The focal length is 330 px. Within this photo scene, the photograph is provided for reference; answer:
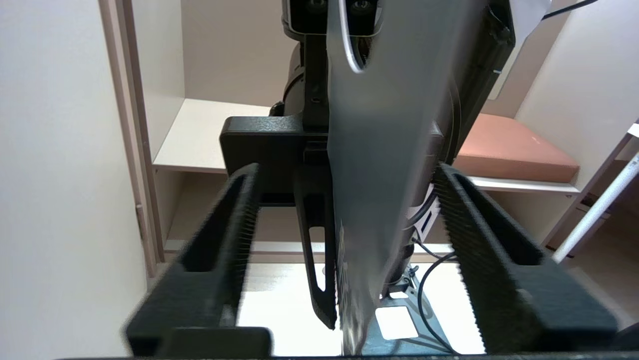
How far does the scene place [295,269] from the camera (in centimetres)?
119.5

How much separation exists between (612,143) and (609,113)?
115 mm

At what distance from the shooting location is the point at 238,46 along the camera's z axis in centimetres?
119.3

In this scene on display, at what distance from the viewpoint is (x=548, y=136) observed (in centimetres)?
143.1

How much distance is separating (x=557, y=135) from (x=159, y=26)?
62.04 inches

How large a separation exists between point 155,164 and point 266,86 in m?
0.555

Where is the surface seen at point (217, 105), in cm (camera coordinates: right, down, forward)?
(-42.5, -32.9, 131.6)

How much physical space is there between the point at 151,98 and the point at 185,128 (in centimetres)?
25.4

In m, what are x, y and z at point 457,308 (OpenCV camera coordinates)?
(0.420, 0.382, 1.007)

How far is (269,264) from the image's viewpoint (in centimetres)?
119.8

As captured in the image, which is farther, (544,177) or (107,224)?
(544,177)

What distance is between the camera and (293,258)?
3.952 ft

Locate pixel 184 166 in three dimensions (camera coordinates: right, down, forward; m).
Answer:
(-0.407, -0.059, 0.957)

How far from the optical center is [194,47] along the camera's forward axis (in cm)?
119.3

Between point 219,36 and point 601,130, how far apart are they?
147.8 cm

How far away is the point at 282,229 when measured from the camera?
50.06 inches

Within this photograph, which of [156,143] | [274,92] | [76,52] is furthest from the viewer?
[274,92]

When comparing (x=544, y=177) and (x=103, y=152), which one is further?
(x=544, y=177)

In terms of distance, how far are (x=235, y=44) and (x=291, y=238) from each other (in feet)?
2.468

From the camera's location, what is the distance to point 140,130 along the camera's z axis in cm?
85.7

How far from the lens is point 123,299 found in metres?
0.777

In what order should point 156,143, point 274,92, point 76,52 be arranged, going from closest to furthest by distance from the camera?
point 76,52 → point 156,143 → point 274,92
